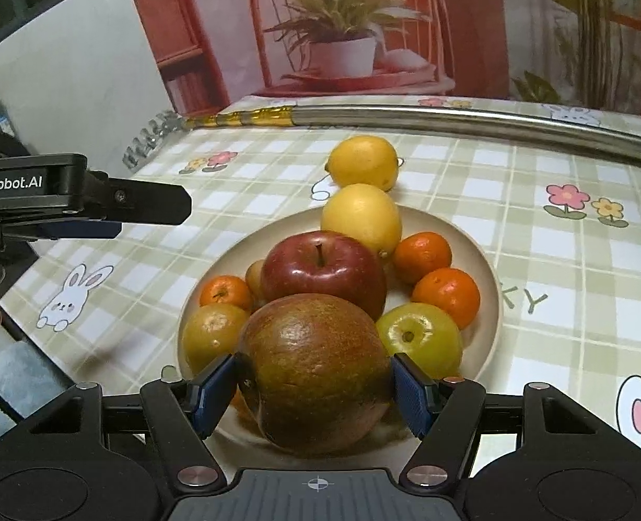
I want the one farther from the camera, the russet-brown round apple at column 313, row 370 or the checked-cloth worktop at column 593, row 271. Answer: That's the checked-cloth worktop.
how far apart the russet-brown round apple at column 313, row 370 and pixel column 235, row 18
Use centimetres. Answer: About 88.8 cm apart.
Which is the far one, pixel column 578, row 70 or the crowded beige plate at column 486, row 271? Answer: Pixel column 578, row 70 is more distant.
How much farther than pixel column 445, row 274 is pixel column 31, row 333 from the camera (centimetres)? Answer: Depth difference is 10.9 cm.
From the camera's point of view, which is nearer: pixel column 573, row 343 or pixel column 171, row 417? Answer: The nearer one is pixel column 171, row 417.
Which is farther away in this picture, pixel column 22, row 178 or pixel column 235, row 18? Answer: That would be pixel column 235, row 18.
